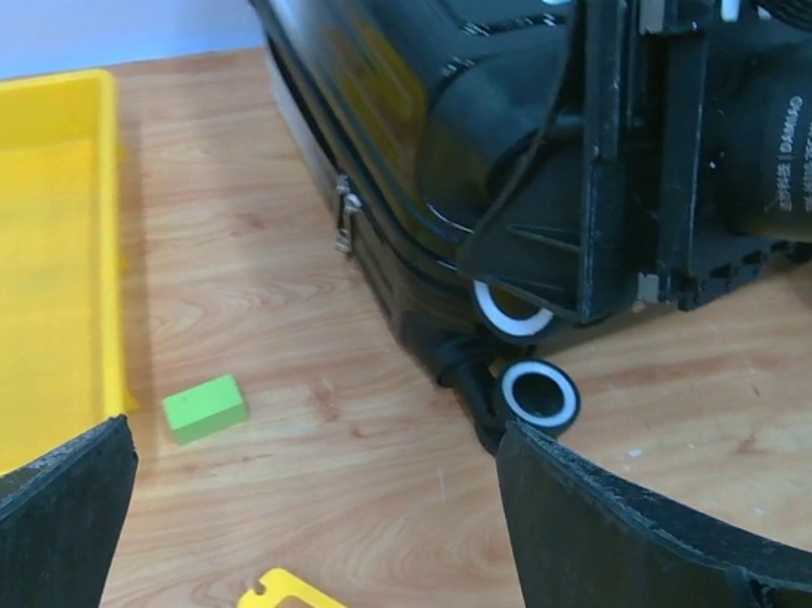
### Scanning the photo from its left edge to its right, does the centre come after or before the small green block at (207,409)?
after

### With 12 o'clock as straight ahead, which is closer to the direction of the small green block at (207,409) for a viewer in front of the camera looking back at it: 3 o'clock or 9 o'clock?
3 o'clock

